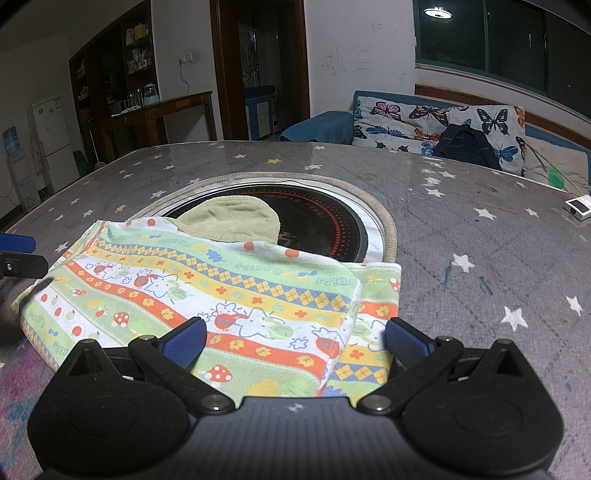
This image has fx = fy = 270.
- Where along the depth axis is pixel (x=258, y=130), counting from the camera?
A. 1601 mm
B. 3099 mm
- B.
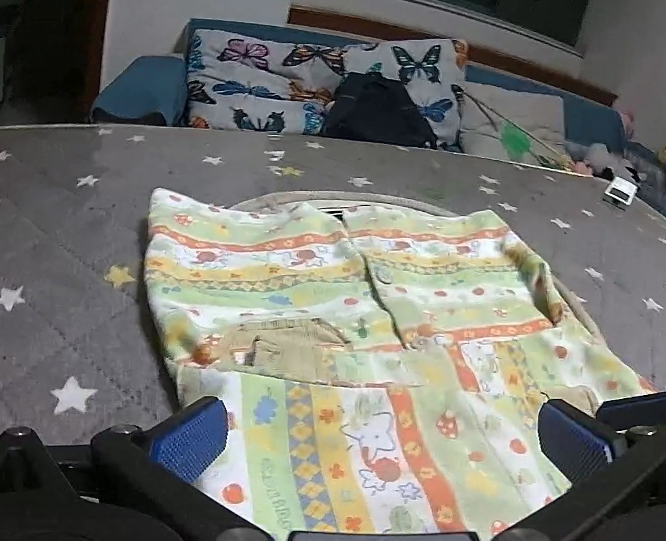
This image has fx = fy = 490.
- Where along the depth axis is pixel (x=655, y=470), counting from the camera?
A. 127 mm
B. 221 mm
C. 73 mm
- C.
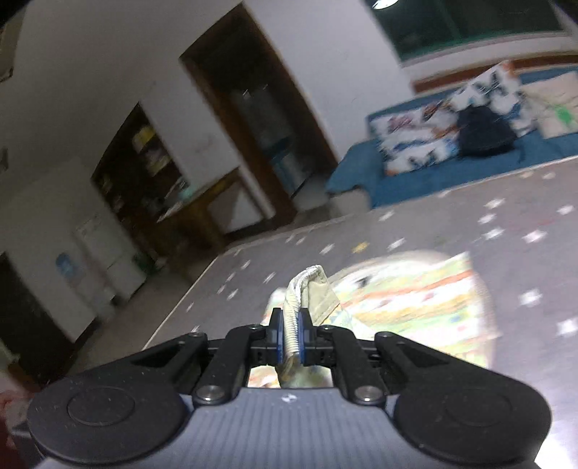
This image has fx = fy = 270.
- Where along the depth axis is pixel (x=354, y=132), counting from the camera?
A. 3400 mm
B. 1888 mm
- B.
